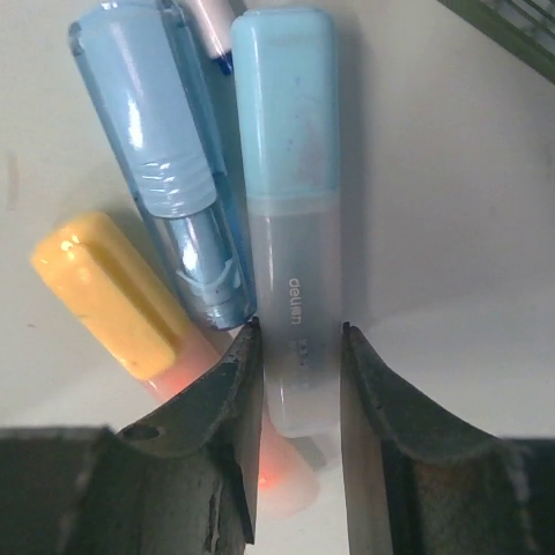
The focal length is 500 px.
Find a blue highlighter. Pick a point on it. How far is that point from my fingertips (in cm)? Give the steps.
Where the fingertips would meet: at (302, 334), depth ≈ 14.9 cm
Blue highlighter: at (285, 74), depth ≈ 10.9 cm
Forward = object depth - fingertip depth = 10.9 - 14.9 = -4.0 cm
Right of the fingertips ≈ -0.3 cm
Down from the fingertips ≈ -6.1 cm
Straight-line distance = √(forward² + right² + down²) = √((-4.0)² + (-0.3)² + (-6.1)²) = 7.3 cm
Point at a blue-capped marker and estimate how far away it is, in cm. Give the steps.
Location: (132, 43)
Opposite edges: (127, 182), (219, 144)
Span in the image = √((219 - 127)² + (182 - 144)²) = 100 px
True span ≈ 2.4 cm
Depth = focal length · true span / span in the image = 500 · 2.4 / 100 = 12.0 cm
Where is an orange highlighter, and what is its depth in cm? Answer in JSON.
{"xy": [88, 263], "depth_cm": 12.7}
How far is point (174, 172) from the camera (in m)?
0.12
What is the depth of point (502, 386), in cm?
17.8
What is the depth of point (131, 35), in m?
0.11
